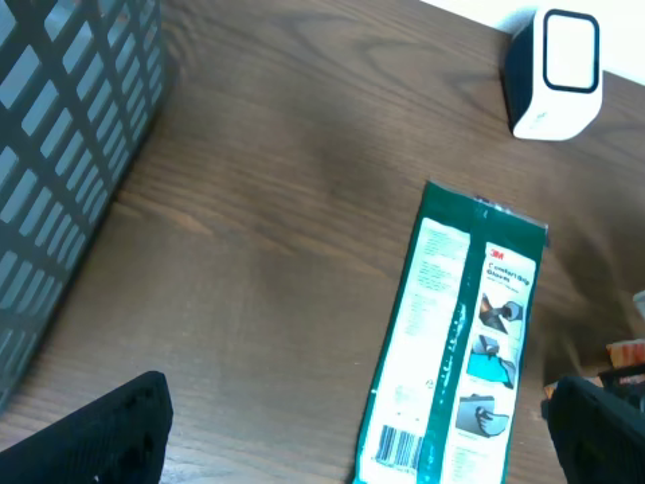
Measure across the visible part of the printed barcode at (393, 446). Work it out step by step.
True span ≈ 3.4 cm
Opposite edges: (379, 443), (418, 453)
Apparent span = √((418 − 379)² + (453 − 443)²) = 40 px
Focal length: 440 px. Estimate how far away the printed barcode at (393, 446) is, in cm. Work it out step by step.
Depth = focal length × true span ÷ apparent span = 440 × 3.4 ÷ 40 = 37.4 cm
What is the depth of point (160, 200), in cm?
38.7
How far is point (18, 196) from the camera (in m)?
0.219
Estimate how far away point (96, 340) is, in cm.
34.2
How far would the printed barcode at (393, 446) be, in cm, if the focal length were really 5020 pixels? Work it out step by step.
Depth = focal length × true span ÷ apparent span = 5020 × 3.4 ÷ 40 = 426.7 cm
